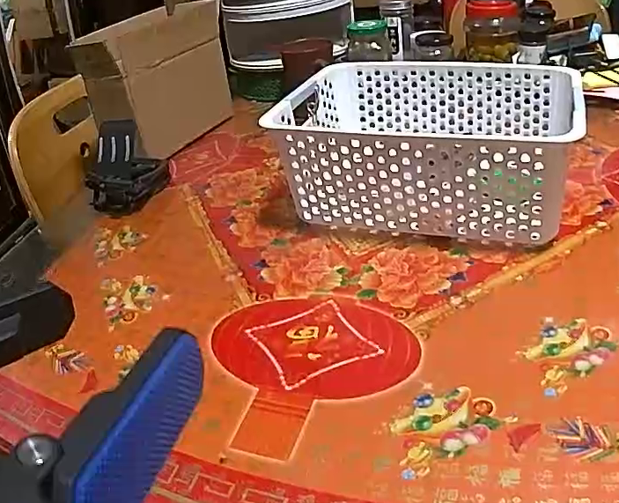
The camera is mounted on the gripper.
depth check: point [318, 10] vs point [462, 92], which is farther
point [318, 10]
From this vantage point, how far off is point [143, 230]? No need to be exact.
64 cm
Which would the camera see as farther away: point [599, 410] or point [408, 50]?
point [408, 50]
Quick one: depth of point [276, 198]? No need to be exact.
65 cm
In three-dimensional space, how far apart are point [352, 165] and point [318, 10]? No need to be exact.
48 cm
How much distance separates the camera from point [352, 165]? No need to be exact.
50 cm
